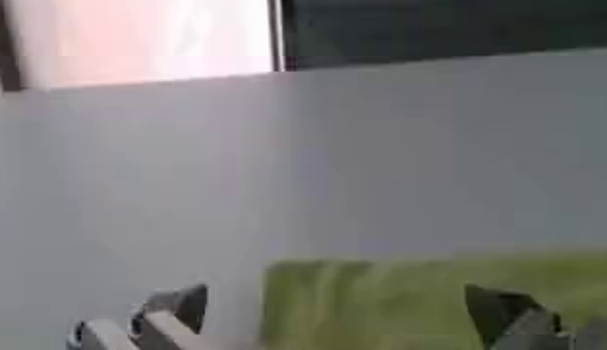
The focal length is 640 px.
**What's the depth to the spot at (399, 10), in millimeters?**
1348 millimeters

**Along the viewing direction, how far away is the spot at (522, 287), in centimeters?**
25.9 centimeters

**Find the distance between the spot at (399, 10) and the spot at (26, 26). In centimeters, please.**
93.7 centimeters

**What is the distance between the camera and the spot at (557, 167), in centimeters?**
33.9 centimeters

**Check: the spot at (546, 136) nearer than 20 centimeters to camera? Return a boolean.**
false

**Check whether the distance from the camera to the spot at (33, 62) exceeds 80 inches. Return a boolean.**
false

